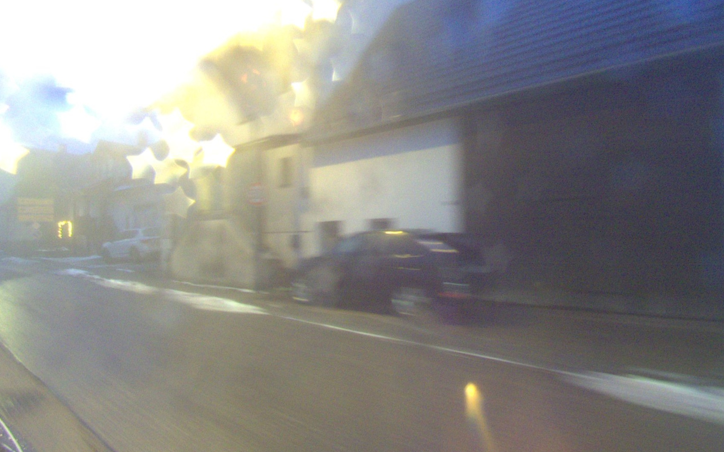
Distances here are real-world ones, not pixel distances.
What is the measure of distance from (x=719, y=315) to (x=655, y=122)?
9.57 feet

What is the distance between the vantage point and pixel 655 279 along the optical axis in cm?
674

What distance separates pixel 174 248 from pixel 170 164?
14.7ft

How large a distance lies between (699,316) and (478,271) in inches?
123

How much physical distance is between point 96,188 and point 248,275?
77.4 feet

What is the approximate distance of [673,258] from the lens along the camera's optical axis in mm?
6615

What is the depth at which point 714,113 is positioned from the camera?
6.31 m

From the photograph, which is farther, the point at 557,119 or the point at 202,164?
the point at 202,164

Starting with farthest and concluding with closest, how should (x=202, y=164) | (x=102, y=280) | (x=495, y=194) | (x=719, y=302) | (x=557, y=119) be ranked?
(x=102, y=280)
(x=202, y=164)
(x=495, y=194)
(x=557, y=119)
(x=719, y=302)

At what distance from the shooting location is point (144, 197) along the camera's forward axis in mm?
24444

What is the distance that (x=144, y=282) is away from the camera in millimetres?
12181

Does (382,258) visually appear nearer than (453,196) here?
Yes

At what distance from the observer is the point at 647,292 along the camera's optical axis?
682 cm

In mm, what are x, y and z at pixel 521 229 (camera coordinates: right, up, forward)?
(2960, -63, 7974)

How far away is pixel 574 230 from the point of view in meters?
7.43

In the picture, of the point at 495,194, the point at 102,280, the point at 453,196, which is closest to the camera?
the point at 495,194

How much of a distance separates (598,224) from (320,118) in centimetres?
703

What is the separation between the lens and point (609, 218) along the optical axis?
23.4ft

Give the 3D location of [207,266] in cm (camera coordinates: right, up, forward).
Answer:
(-445, -113, 1204)

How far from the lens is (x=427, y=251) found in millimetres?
6685

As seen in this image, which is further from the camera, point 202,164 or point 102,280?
point 102,280

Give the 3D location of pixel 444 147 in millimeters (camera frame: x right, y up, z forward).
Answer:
(1751, 1623, 9067)

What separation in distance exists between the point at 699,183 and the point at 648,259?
128 centimetres
